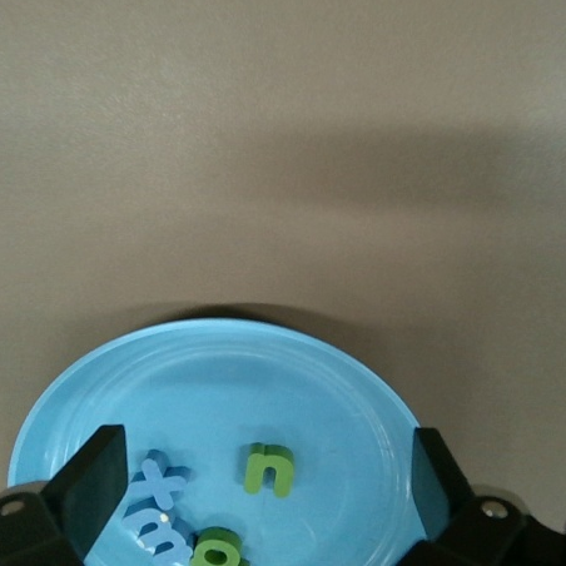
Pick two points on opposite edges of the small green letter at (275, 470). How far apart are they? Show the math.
True size ≈ 2.2 cm
Endpoints: (247, 467), (293, 473)
Size in the image = √((293 - 247)² + (473 - 467)²) = 46 px
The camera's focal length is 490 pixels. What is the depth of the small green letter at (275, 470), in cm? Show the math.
Distance from the camera = focal length · true size / size in the image = 490 · 2.2 / 46 = 23.4 cm
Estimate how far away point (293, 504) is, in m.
0.248
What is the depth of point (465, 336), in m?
0.230
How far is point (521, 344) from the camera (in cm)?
23.1
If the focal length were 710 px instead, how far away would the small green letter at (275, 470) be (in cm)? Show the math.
Distance from the camera = focal length · true size / size in the image = 710 · 2.2 / 46 = 34.0 cm
